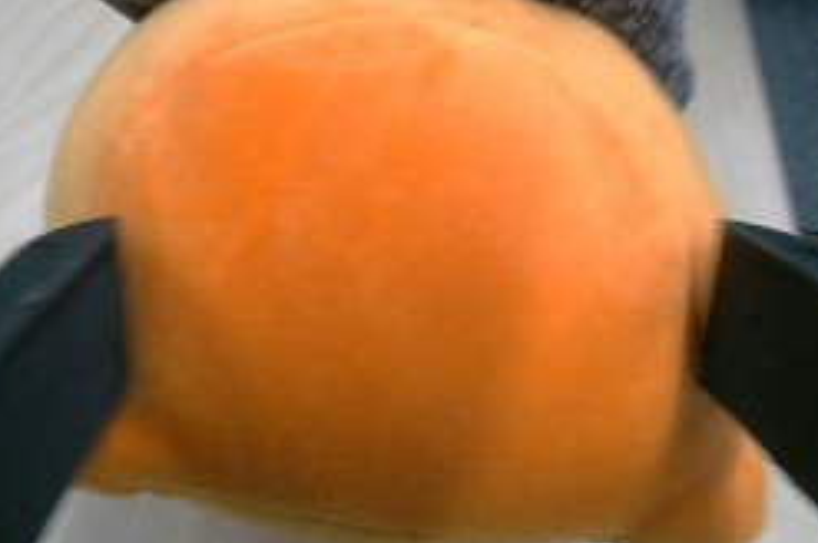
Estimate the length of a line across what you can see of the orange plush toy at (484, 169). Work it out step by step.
Actual span ≈ 7.7 cm
Edge pixels: (124, 226), (687, 138)
Span in pixels = sqrt((687 - 124)^2 + (226 - 138)^2) = 570 px
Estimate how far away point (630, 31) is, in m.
0.124
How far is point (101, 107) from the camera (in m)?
0.097
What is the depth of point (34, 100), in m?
0.256
